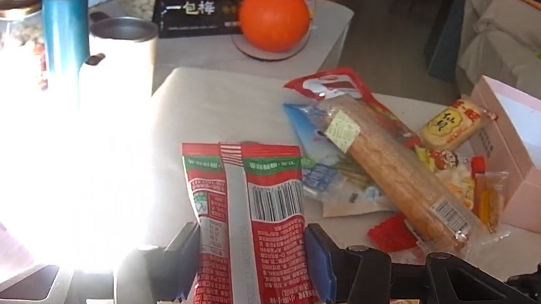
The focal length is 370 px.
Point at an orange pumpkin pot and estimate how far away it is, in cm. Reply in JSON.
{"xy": [274, 21], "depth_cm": 73.1}
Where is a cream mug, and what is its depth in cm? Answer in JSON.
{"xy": [122, 57], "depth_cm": 41.9}
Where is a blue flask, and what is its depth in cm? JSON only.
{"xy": [65, 27], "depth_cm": 42.7}
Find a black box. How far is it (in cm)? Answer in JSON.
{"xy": [204, 7], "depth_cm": 78.4}
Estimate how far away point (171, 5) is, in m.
0.748
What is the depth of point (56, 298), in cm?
6.8
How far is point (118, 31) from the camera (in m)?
0.436
